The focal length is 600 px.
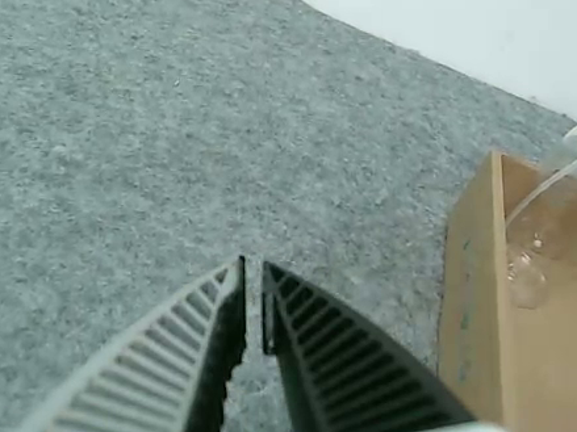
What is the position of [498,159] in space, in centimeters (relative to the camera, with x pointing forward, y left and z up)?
(28.0, -10.0, 2.7)

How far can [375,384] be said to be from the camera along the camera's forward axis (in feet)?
0.315

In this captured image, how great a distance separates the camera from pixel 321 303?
119 mm

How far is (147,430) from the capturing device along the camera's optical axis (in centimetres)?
8.5

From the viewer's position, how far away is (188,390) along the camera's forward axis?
9.3cm

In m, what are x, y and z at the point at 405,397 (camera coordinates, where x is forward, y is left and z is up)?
(0.091, -0.018, -0.027)

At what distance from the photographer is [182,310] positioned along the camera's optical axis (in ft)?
0.368

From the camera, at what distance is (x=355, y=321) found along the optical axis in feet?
0.358

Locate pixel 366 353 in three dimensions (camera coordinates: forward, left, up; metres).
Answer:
(0.102, -0.013, -0.023)

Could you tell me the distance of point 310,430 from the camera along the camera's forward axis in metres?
0.096

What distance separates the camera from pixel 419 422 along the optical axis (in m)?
0.087

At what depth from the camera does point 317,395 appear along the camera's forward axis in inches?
3.81

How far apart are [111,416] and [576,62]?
0.411 metres
